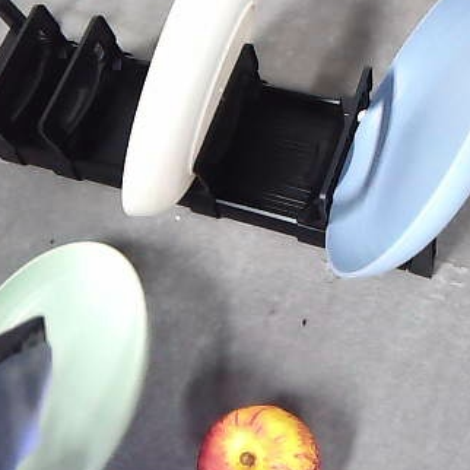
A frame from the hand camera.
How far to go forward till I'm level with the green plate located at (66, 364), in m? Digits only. 0.291
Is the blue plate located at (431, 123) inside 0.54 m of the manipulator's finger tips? Yes
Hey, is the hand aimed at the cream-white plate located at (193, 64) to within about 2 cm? No
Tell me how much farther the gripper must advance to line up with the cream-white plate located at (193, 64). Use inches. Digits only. 8.5
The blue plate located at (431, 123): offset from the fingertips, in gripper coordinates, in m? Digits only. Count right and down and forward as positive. (0.098, 0.027, 0.285)
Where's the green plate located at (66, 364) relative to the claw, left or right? left
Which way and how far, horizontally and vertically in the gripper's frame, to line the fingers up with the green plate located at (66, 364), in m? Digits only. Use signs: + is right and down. (-0.150, 0.207)
